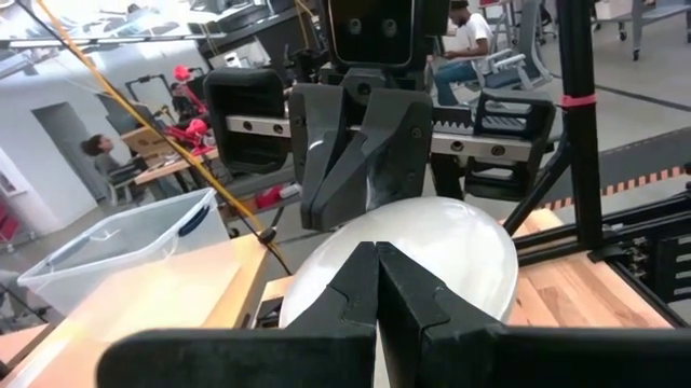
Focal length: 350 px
distance between the bulb at (432, 248) and the surface at (30, 343):
61 inches.
the surface at (301, 75) range from camera:
43 inches.
camera depth of the bulb at (432, 248):
5 inches.
the surface at (30, 343) z distance from camera:
45 inches.
depth reading for the surface at (415, 140):
7 inches.
the surface at (474, 190) depth (from camera):
8 inches.
distance the surface at (415, 140) to the surface at (301, 75):
39 inches.
the surface at (109, 310) range from camera:
34 inches.
